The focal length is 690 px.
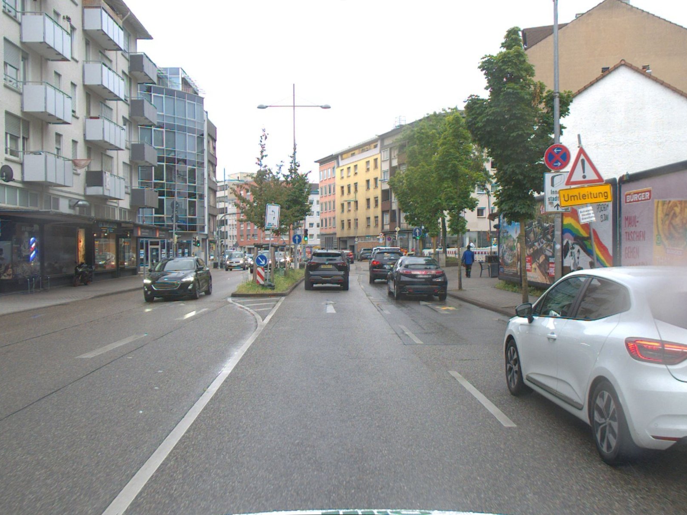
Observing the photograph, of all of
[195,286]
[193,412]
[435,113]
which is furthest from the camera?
[435,113]

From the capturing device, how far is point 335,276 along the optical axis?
91.4 feet

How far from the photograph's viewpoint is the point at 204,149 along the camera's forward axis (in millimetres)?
75609

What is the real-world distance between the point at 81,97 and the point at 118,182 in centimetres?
506

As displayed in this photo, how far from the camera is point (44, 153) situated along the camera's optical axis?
29.4 meters

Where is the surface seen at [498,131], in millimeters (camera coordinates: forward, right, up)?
(17921, 4007, 3103)

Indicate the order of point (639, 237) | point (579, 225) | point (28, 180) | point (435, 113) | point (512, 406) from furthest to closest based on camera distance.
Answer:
point (435, 113)
point (28, 180)
point (579, 225)
point (639, 237)
point (512, 406)

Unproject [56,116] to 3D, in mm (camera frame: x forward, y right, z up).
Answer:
(30459, -12666, 5942)

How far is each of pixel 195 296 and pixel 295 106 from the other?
2278cm

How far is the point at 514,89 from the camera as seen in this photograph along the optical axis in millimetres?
17329

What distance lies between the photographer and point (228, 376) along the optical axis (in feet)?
28.0

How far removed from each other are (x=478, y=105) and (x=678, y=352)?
14596mm

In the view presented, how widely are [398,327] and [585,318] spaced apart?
27.6ft

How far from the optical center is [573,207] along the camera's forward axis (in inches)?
610

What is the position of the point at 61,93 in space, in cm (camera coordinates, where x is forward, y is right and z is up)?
(3068, -1254, 695)

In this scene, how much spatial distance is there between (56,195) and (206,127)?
147 ft

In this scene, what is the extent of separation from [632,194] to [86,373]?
12642 mm

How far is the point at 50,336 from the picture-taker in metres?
13.1

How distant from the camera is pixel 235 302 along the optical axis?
20.5 m

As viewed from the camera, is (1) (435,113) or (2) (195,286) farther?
(1) (435,113)

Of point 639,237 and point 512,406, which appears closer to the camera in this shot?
point 512,406

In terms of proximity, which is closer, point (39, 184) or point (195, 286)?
point (195, 286)

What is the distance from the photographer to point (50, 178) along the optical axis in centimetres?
2945
